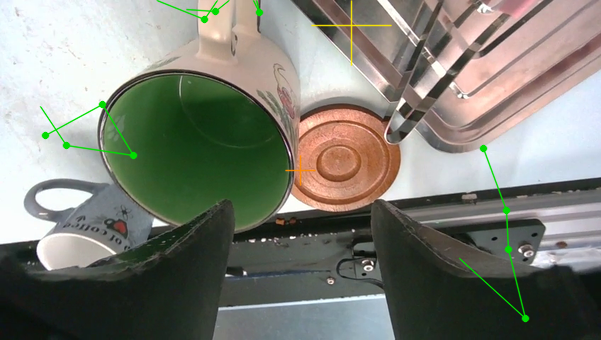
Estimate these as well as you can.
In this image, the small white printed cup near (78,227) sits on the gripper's left.
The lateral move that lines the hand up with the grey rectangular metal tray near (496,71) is 15.2 centimetres right.
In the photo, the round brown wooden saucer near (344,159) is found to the right of the gripper.
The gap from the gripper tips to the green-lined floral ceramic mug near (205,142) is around 12.3 centimetres.
